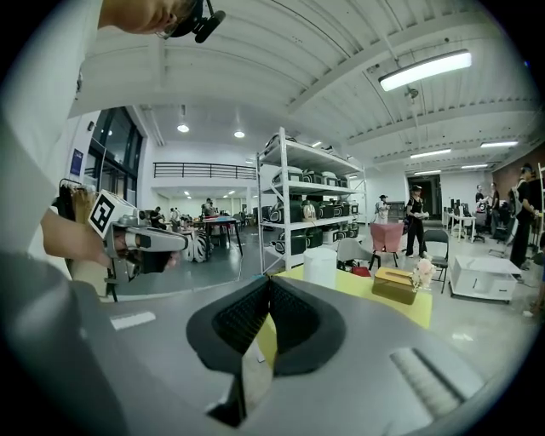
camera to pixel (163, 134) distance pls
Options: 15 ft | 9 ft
15 ft
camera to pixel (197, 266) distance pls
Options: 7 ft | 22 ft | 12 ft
7 ft
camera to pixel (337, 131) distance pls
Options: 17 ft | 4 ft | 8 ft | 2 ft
8 ft
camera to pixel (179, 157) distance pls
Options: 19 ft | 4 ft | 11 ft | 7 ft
19 ft
